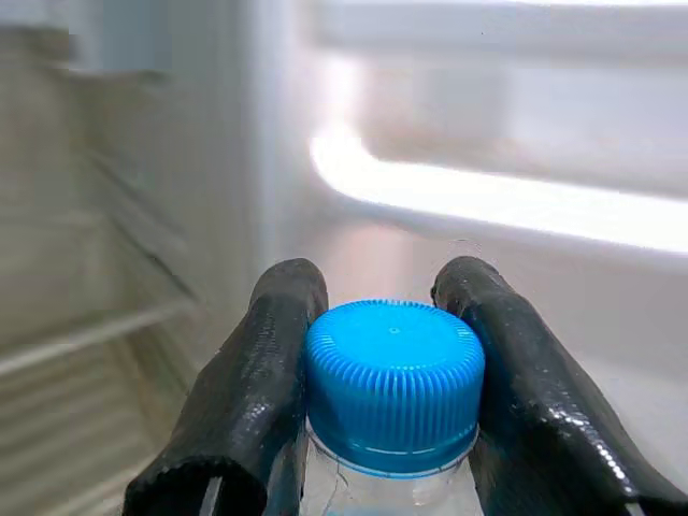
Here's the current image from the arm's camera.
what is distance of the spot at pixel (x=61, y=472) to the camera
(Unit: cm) Roughly 39.0 centimeters
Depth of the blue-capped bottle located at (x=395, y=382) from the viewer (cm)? Roughly 6.1 centimeters
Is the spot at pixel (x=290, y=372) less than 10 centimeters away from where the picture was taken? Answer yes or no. Yes
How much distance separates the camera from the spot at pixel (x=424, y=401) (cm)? Roughly 6.1 centimeters
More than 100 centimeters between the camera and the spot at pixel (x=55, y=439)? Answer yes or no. No
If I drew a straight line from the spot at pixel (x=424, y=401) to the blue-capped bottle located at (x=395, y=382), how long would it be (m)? Roughly 0.005 meters
